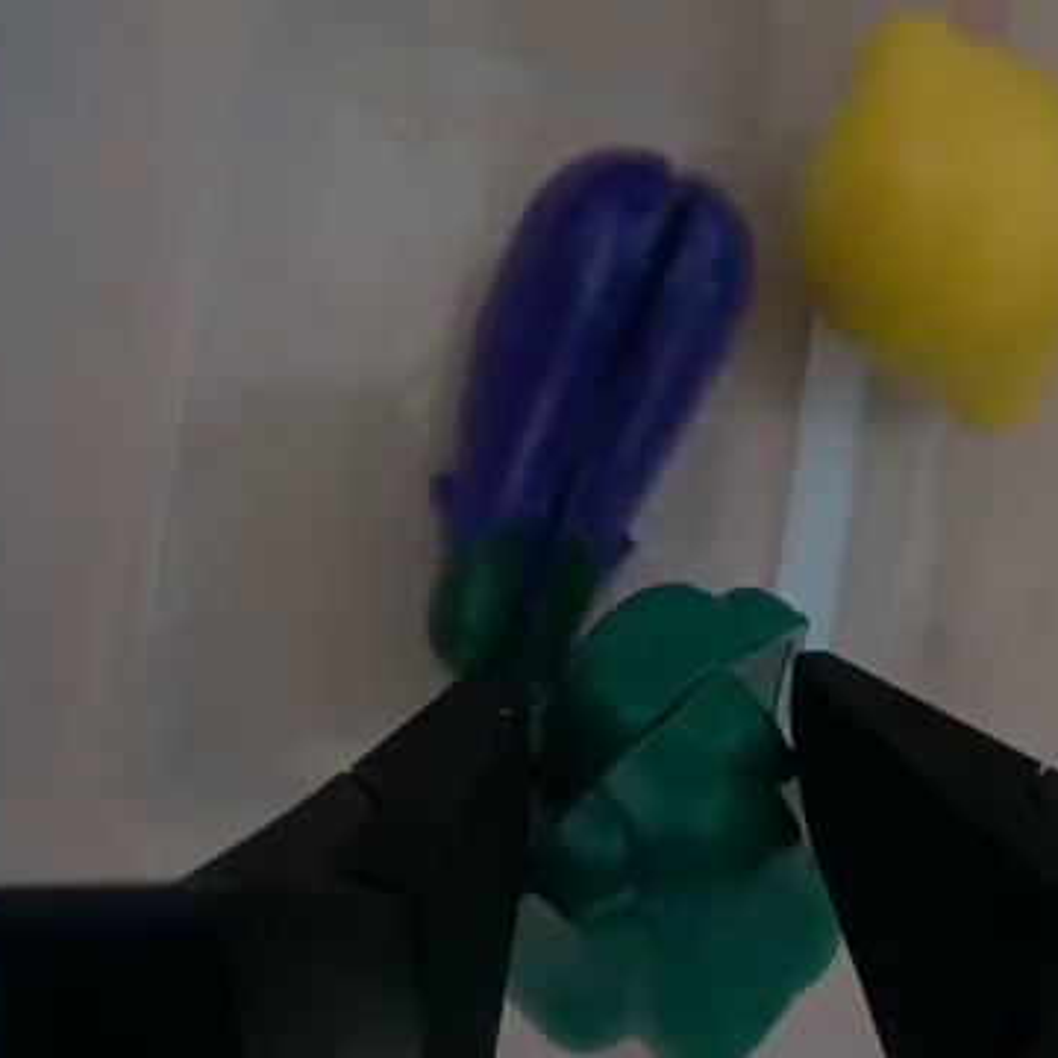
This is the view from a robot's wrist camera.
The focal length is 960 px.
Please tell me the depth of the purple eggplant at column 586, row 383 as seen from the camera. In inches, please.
~4.7 in.
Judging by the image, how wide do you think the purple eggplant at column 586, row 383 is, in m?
~0.028 m.
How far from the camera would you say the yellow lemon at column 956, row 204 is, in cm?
~12.7 cm.
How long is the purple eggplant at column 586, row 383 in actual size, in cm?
~7.0 cm.
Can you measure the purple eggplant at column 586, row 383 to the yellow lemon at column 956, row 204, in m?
~0.056 m.
